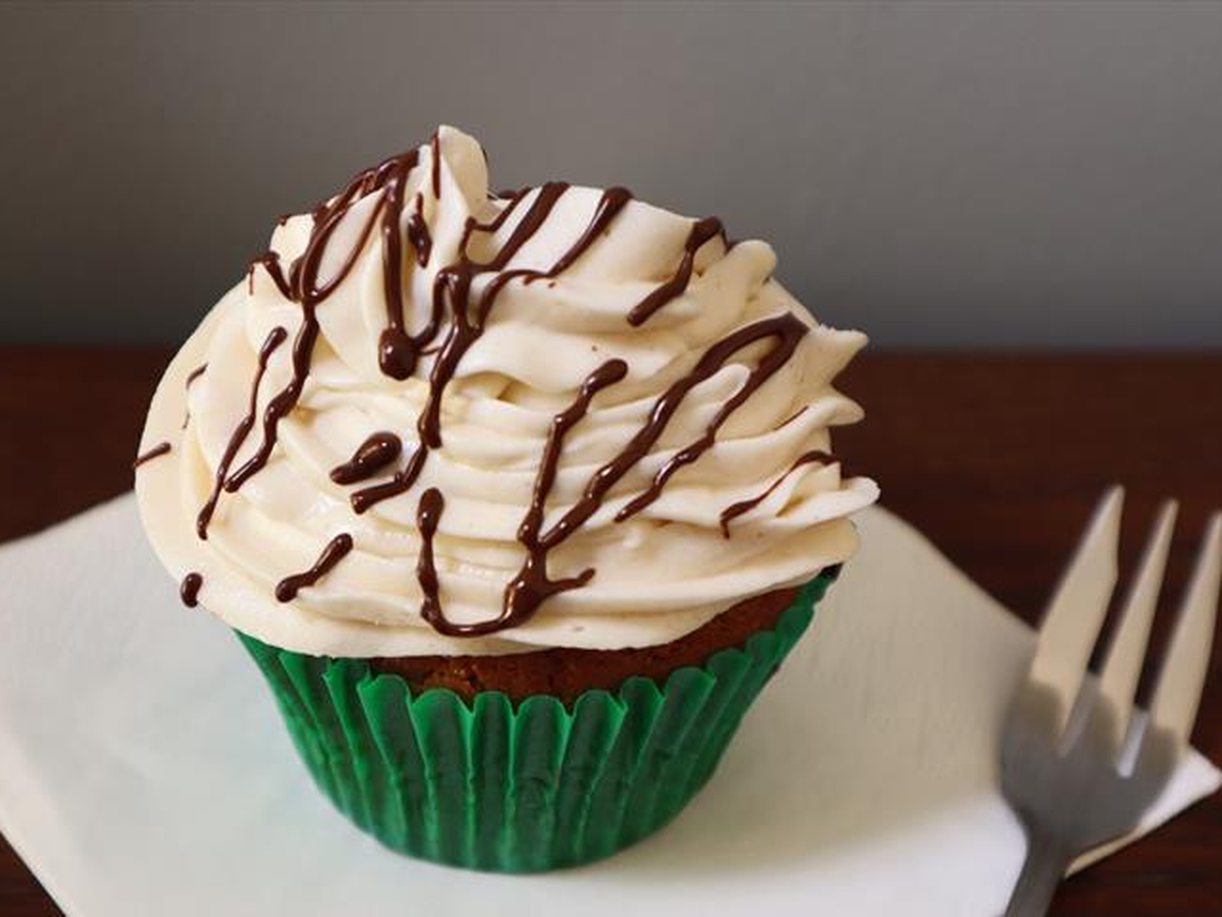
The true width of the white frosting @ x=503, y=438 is 8.7 centimetres.
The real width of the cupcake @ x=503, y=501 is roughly 8.5 centimetres.
